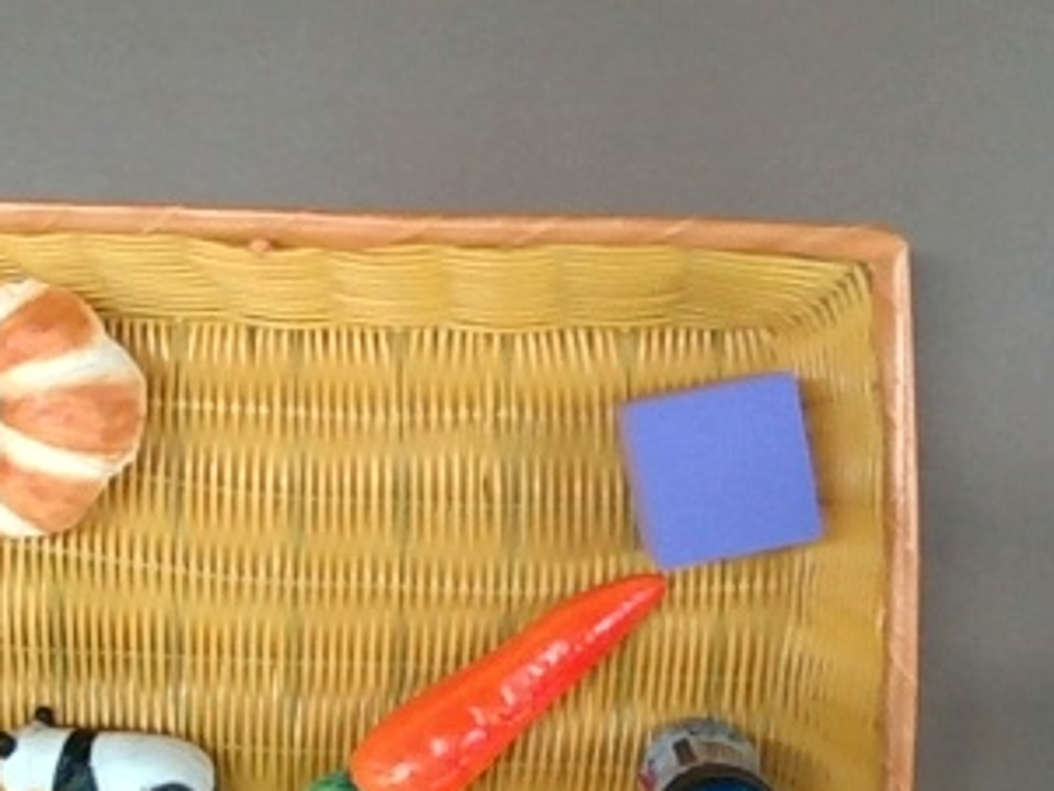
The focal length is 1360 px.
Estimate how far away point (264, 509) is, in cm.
55.0
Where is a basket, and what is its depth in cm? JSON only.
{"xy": [376, 474], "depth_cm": 54.9}
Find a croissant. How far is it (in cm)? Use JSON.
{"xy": [57, 383], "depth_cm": 50.0}
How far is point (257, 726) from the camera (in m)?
0.558
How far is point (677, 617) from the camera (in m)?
0.545
